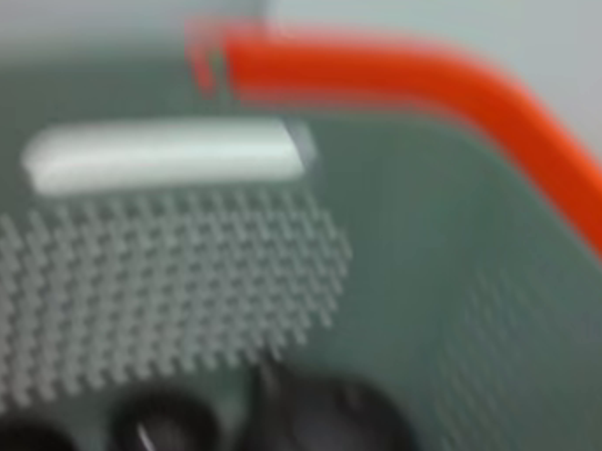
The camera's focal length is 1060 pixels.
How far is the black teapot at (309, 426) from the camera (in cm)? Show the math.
Physical span: about 7.2 cm
Edge pixels: (246, 426), (409, 426)
Span in pixels = 409 - 246 = 163 px
Distance = focal length * physical span / span in pixels = 1060 * 7.2 / 163 = 46.8 cm
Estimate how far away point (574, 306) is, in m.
0.418
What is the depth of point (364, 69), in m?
0.455
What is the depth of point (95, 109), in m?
0.362
